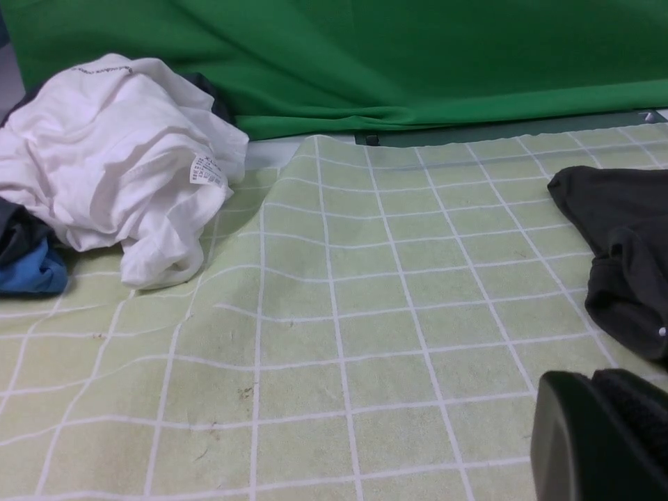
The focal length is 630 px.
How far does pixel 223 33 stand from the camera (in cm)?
58.6

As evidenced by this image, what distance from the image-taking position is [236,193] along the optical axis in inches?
21.05

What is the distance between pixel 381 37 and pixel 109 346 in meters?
0.385

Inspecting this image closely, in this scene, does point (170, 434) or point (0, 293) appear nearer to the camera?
point (170, 434)

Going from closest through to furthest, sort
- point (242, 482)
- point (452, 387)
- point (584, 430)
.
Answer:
point (584, 430), point (242, 482), point (452, 387)

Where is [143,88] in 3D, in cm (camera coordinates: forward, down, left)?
(47.8, -12.2, 14.3)

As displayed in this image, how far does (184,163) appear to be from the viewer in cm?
43.8

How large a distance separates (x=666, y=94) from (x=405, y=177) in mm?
296

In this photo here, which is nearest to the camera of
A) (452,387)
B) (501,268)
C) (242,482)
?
(242,482)

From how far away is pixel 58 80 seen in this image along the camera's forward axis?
492 millimetres

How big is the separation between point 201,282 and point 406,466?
0.188m

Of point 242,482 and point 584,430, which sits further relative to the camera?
point 242,482

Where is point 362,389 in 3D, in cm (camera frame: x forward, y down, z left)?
(33.1, 7.3, -1.5)

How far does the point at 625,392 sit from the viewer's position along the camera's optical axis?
10.3cm

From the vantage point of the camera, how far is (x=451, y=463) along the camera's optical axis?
28.8 centimetres

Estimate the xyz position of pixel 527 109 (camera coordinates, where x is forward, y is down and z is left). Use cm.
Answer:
(61.4, -13.8, -18.9)

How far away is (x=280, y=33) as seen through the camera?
588mm

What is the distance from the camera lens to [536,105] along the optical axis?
0.617 metres

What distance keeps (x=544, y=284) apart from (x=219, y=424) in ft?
0.715

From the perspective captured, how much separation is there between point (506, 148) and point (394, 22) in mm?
157

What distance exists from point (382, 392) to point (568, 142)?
1.157ft

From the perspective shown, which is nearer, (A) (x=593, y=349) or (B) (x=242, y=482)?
(B) (x=242, y=482)

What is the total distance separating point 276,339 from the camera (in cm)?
36.8
